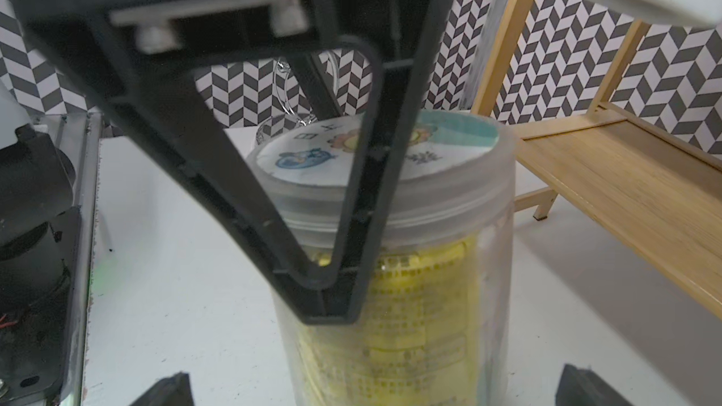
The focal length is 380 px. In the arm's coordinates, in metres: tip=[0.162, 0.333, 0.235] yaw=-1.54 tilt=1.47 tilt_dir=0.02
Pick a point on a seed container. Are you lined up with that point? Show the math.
Seed container: at (413, 344)
Where the gripper would land, going straight down: (355, 388)
Error right in the picture ≈ 0.013 m
Error up in the picture ≈ 0.008 m
Picture right, in the arm's axes = (cos(yaw), sin(yaw)) = (cos(-1.54), sin(-1.54)) = (0.031, -1.000)
Picture up, in the arm's axes = (-sin(yaw), cos(yaw)) = (1.000, 0.031)
Move = error right × picture right + error up × picture up = 0.013 × (0.031, -1.000) + 0.008 × (1.000, 0.031) = (0.008, -0.013) m
Goal = tip + move = (0.162, 0.333) + (0.008, -0.013) = (0.170, 0.320) m
Length of the move = √(0.008² + (-0.013)²) = 0.015 m
Lined up (within 0.02 m)? 0.015 < 0.02, so yes
